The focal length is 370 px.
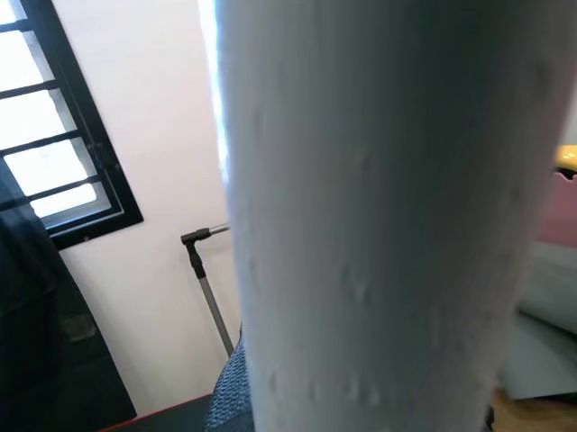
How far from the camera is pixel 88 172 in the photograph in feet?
2.89

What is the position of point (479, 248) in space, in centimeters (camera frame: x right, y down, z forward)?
(3.4, 0.7, 6.6)

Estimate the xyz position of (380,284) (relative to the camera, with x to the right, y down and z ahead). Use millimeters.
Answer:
(17, 14, 69)

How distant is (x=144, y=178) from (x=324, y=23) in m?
0.92

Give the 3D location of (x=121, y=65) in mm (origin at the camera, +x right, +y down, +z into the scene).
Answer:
(-390, -334, 837)

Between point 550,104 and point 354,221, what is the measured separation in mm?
36

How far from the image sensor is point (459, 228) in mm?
64

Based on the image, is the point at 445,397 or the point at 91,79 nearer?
the point at 445,397

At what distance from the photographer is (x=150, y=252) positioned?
37.42 inches

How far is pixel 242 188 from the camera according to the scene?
66 mm

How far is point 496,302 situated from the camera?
71mm

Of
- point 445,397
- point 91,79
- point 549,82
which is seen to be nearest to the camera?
point 549,82

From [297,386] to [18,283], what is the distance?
40.20 inches

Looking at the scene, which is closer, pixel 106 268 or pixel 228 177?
pixel 228 177

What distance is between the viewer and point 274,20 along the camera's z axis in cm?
6.3

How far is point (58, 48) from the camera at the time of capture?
2.653ft

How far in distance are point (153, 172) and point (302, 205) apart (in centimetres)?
90.3

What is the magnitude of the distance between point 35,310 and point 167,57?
690 millimetres

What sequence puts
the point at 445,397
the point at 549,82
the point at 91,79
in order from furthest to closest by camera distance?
the point at 91,79, the point at 445,397, the point at 549,82

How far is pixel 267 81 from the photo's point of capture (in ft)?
0.21

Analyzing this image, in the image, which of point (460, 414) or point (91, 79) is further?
point (91, 79)

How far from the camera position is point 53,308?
89.0cm

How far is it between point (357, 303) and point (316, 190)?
0.02 metres
